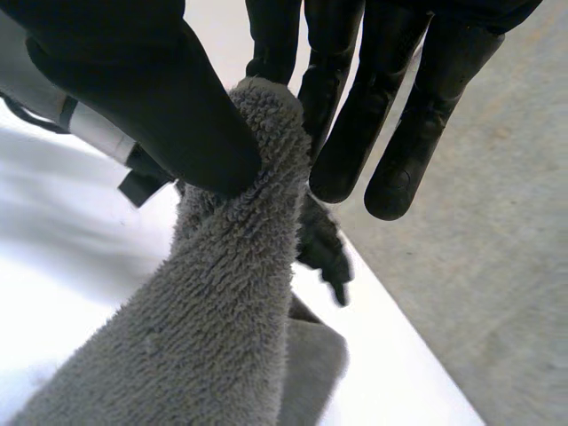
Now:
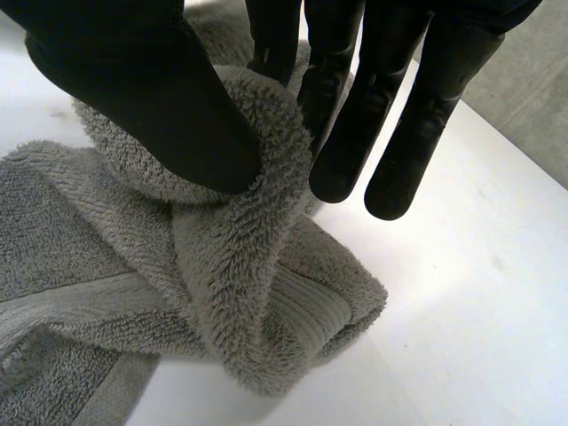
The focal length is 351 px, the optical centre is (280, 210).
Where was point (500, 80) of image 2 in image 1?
[444, 319]
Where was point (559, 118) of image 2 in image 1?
[493, 372]
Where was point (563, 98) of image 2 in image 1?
[495, 355]
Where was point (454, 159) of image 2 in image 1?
[399, 407]
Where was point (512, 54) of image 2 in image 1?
[455, 301]
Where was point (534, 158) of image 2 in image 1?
[473, 403]
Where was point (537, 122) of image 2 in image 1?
[475, 368]
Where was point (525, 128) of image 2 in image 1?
[465, 371]
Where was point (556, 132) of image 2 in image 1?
[491, 384]
